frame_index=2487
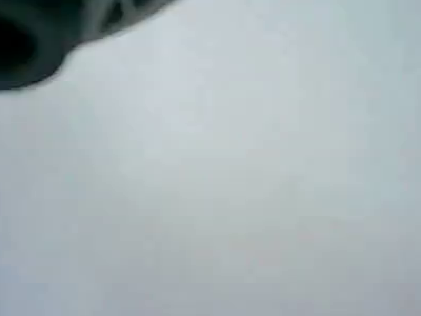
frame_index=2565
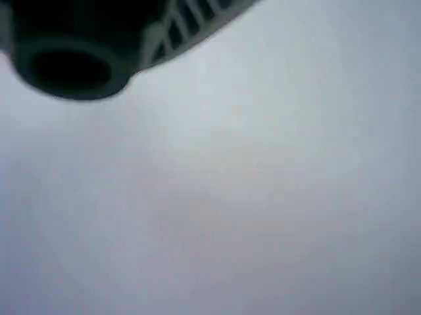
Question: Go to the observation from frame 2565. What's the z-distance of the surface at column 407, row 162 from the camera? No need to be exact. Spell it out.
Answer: one hundred sixty-six millimetres

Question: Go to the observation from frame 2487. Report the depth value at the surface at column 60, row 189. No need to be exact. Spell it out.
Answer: one hundred sixty-eight millimetres

